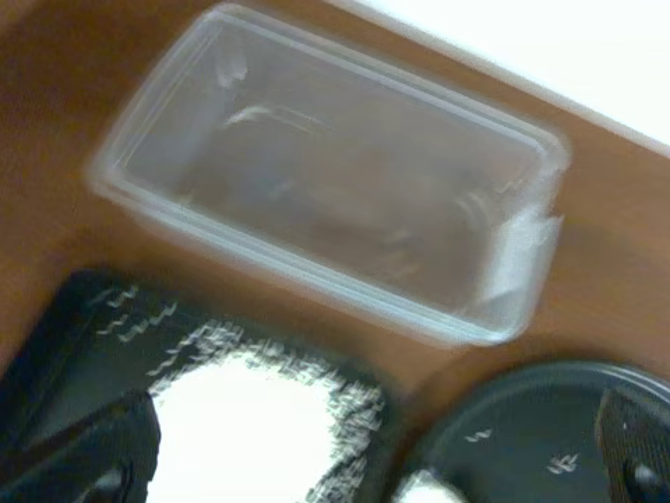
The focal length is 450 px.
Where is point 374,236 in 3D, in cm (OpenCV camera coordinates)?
(3.8, -1.4, 42.6)

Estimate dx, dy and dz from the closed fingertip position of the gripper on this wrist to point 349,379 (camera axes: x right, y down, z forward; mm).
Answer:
(4, 72, 282)

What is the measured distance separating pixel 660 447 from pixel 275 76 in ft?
1.413

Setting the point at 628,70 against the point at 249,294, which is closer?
the point at 249,294

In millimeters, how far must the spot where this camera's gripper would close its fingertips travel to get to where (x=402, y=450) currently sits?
297

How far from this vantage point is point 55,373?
0.368 m

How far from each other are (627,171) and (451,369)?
310mm

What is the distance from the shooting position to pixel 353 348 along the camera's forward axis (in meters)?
0.389

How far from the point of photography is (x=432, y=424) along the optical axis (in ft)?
1.210

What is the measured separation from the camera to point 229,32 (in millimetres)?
399

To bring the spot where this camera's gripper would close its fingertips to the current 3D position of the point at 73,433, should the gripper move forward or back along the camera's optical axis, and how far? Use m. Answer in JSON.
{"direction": "back", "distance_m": 0.017}

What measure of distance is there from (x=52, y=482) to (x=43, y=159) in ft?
1.448

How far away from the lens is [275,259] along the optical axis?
328 mm

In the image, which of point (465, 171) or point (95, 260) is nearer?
point (95, 260)

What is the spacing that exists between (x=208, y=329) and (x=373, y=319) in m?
0.138

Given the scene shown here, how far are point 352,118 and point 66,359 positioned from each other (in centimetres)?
31.9

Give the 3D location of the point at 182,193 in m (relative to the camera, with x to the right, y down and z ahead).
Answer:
(-0.138, -0.053, 0.429)

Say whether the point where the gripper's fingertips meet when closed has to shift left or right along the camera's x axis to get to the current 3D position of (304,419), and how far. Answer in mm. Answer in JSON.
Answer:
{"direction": "left", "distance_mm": 32}

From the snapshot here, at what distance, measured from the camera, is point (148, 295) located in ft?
1.286

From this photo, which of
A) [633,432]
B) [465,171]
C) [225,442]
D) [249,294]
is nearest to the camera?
[633,432]

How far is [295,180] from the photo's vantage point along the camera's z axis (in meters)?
0.442

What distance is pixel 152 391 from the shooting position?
0.366 metres

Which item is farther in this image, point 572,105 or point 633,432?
point 572,105

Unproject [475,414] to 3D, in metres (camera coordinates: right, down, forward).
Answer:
(0.118, 0.137, 0.370)

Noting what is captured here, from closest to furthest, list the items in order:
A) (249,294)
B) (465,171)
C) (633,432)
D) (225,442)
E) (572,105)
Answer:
(633,432), (225,442), (249,294), (465,171), (572,105)

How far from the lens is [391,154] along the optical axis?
0.458 metres

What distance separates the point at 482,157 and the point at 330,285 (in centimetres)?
19.3
